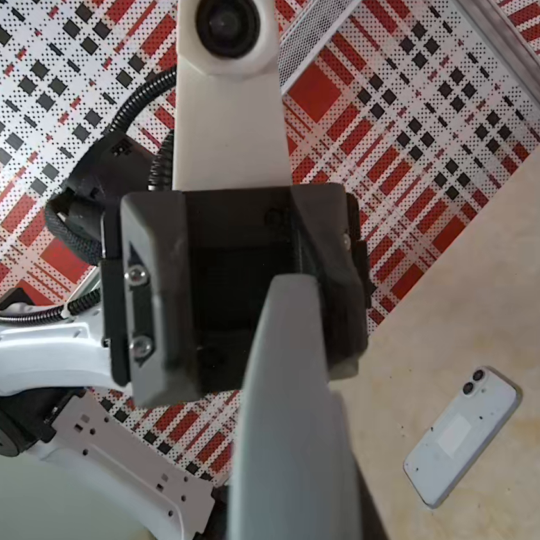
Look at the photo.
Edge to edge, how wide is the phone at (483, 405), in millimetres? 60
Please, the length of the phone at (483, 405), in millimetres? 147
